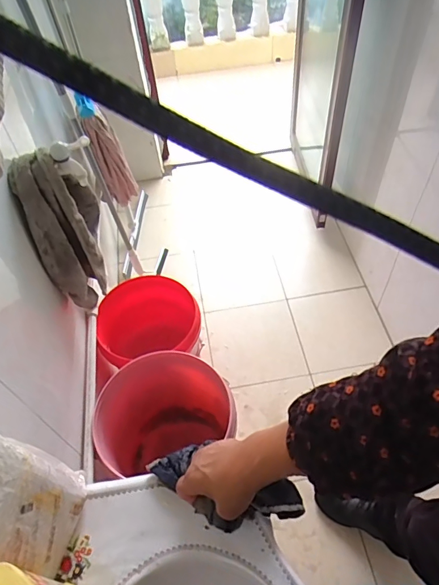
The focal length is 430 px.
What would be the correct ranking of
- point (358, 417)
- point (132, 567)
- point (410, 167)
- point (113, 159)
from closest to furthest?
point (358, 417) → point (132, 567) → point (410, 167) → point (113, 159)

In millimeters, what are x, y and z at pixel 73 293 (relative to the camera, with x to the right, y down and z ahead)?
(-328, 3, 959)

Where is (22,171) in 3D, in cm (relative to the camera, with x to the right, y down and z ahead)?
(-35.2, -21.7, 76.5)

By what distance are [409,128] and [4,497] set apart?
2382mm

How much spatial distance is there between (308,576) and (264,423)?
0.405 metres

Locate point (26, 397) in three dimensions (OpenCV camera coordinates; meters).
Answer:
(-0.431, 0.235, 0.955)

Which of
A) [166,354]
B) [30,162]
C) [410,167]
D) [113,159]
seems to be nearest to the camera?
[30,162]

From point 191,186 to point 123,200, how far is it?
0.573m

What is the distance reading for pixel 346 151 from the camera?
1502mm

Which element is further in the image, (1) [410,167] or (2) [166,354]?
(1) [410,167]

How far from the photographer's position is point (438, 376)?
0.320 meters

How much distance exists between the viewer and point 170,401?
119.8 centimetres

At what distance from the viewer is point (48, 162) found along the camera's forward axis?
775 mm

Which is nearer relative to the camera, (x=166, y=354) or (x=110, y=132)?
(x=166, y=354)

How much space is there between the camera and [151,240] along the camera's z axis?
178.4 cm

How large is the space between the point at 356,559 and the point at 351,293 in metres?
0.856

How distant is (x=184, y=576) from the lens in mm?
501

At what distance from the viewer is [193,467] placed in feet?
1.562

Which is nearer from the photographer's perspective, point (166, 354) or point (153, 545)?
point (153, 545)

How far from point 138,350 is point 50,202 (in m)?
0.708

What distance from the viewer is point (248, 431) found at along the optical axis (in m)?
1.299

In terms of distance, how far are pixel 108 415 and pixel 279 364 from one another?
24.31 inches

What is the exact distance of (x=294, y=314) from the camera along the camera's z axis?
1.512 meters
